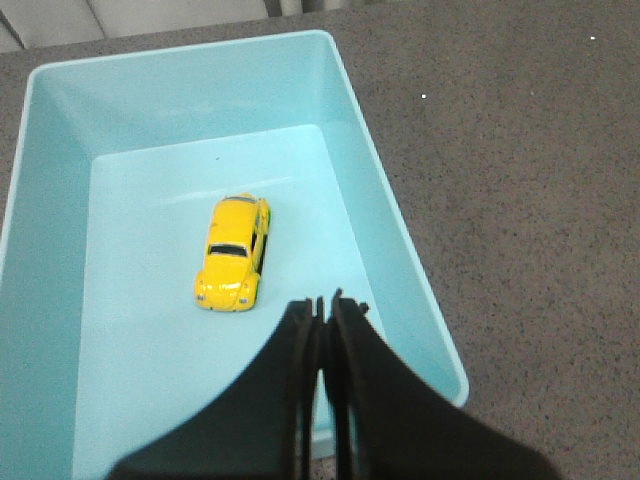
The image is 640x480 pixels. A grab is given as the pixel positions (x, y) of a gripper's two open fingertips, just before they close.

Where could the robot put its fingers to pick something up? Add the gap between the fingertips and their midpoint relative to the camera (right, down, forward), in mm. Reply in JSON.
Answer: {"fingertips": [[200, 252], [275, 256]], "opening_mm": 60, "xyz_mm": [-66, 30, 392]}

